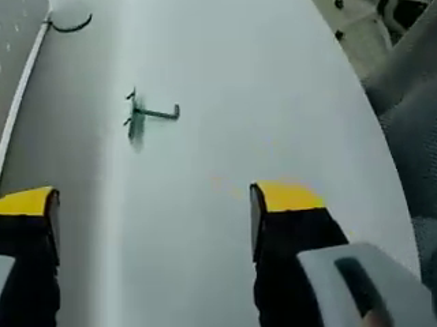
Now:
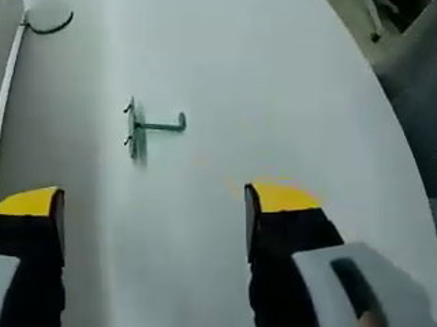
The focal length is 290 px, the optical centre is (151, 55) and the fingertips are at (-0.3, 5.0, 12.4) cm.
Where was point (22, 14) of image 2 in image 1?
[46, 14]
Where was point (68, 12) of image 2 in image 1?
[88, 14]
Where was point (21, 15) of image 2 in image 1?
[45, 15]
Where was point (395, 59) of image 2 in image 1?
[383, 73]
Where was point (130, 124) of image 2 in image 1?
[130, 109]
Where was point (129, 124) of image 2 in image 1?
[130, 109]
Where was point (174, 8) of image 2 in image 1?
[184, 17]
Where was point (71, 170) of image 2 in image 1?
[76, 168]
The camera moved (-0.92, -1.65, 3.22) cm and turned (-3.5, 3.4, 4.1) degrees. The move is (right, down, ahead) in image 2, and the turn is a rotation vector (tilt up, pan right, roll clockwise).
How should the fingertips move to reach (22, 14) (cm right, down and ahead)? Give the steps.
Match in image 1: (46, 14)
Lens distortion: too large to triangulate
Depth by eye ≈ 30.1 cm
Right of the camera ≈ -14.6 cm
Down from the camera ≈ -4.6 cm
Offset = (right, down, depth) - fingertips = (-14.6, -4.6, 30.1) - (-0.3, 5.0, 12.4) = (-14.3, -9.6, 17.7) cm
If I closed now, would that point be between the fingertips? no
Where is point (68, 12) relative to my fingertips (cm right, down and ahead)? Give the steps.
Match in image 1: (88, 14)
Lens distortion: too large to triangulate
Depth by eye ≈ 30.6 cm
Right of the camera ≈ -9.1 cm
Down from the camera ≈ -4.6 cm
Offset = (right, down, depth) - fingertips = (-9.1, -4.6, 30.6) - (-0.3, 5.0, 12.4) = (-8.8, -9.6, 18.2) cm
If I closed now, would that point be between the fingertips? no
